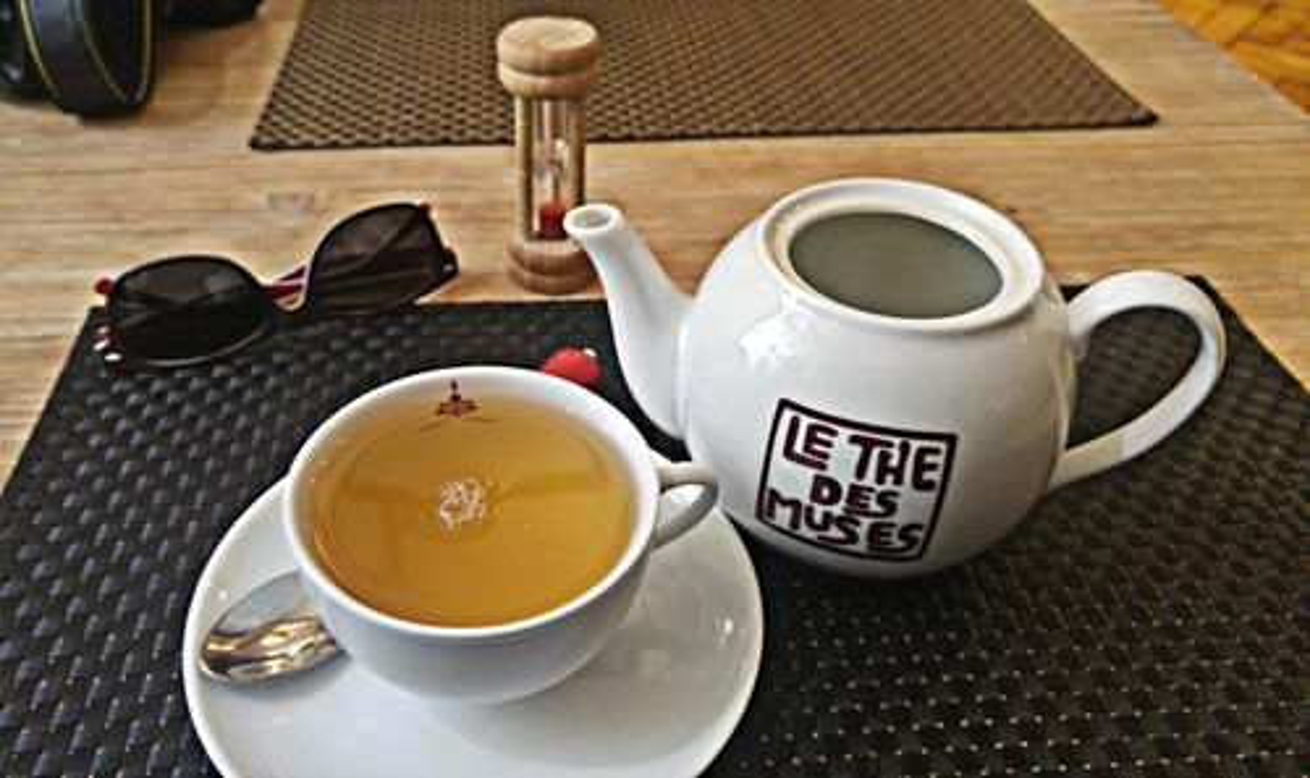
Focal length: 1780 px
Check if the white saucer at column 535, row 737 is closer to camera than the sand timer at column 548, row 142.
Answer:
Yes
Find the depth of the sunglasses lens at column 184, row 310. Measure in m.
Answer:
0.631
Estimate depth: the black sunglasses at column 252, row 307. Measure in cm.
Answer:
63.7
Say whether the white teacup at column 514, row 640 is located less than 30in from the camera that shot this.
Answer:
Yes
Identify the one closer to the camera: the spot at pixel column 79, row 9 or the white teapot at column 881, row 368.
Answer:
white teapot at column 881, row 368
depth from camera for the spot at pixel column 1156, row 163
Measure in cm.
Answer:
76.8
